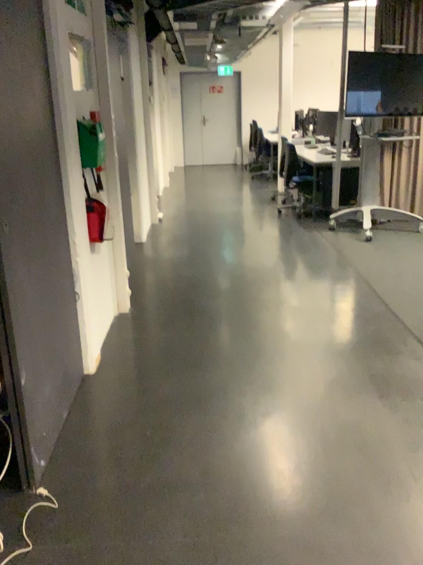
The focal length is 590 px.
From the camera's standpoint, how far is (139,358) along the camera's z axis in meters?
3.57

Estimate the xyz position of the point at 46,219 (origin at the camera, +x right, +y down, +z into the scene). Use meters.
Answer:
(-0.72, -0.28, 2.57)

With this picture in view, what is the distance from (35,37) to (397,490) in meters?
2.37

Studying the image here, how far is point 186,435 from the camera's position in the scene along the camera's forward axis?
8.94ft

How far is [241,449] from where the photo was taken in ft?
8.52

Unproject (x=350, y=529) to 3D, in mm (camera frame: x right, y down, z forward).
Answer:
(503, 889, 2092)

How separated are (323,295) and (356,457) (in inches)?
87.2

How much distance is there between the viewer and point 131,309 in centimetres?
444

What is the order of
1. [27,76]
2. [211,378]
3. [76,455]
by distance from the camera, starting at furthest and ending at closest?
[211,378]
[76,455]
[27,76]

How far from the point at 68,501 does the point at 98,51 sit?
8.44ft

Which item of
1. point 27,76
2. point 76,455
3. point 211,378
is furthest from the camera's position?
point 211,378

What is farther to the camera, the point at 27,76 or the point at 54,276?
the point at 54,276

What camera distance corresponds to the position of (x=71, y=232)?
2.99 metres

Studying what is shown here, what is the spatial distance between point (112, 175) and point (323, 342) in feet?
5.88

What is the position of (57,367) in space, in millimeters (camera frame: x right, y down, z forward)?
(-693, 382, 2662)

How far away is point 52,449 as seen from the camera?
2.61m

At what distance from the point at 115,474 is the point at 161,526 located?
0.39 metres

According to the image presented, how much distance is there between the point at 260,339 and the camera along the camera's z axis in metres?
3.80

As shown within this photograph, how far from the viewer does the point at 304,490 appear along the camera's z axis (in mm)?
2306

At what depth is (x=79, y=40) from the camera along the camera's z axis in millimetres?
3175

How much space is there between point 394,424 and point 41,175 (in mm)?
1964

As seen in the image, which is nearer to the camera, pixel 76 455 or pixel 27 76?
pixel 27 76
